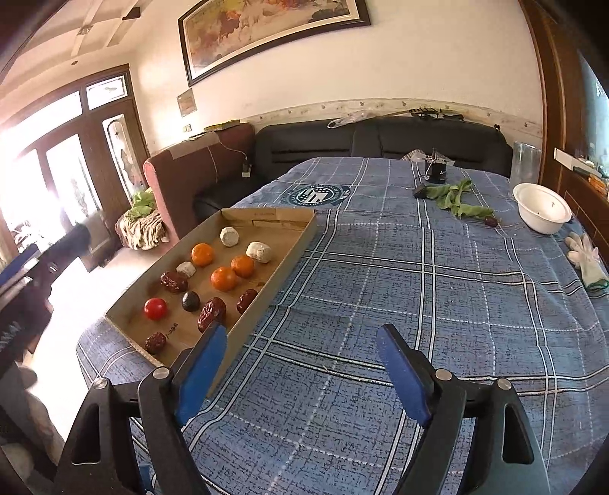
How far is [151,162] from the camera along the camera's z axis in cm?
115.7

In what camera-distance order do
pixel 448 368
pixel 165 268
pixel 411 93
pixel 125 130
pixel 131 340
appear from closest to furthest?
pixel 448 368, pixel 131 340, pixel 165 268, pixel 411 93, pixel 125 130

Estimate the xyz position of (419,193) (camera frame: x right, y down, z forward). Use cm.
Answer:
(24.4, -14.3, 42.2)

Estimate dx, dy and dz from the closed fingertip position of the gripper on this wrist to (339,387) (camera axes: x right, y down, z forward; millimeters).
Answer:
(31, 68, 46)

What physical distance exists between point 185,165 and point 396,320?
5.241 ft

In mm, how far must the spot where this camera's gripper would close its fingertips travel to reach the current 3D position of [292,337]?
105

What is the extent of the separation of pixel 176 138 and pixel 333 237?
2.93 metres

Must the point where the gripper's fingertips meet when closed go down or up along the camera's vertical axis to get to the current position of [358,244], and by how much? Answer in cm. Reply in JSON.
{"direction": "up", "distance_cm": 6.3}

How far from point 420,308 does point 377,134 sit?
1297 mm

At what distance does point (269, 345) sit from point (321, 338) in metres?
0.05

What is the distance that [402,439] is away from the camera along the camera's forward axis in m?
0.13

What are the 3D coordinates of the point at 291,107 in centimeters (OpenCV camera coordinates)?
(-7.2, -121.8, 153.8)

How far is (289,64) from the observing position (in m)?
1.30

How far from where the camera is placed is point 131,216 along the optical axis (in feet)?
6.18

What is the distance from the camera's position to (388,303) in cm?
24.0

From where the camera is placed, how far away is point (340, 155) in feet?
4.43

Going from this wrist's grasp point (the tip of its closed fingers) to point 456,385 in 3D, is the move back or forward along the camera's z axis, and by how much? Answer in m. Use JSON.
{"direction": "back", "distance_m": 0.071}

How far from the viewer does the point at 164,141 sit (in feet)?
7.94

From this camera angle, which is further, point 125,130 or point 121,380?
point 125,130

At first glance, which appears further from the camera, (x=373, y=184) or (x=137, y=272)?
(x=137, y=272)

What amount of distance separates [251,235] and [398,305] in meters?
0.27

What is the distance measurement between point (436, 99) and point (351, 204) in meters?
1.32

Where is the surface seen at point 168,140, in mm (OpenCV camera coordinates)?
(-1720, -1591, 2385)

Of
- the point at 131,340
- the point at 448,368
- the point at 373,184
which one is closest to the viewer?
the point at 448,368

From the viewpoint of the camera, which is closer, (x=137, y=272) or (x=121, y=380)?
(x=121, y=380)

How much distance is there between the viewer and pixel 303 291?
27.7 centimetres

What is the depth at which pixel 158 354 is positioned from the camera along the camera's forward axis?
219 mm
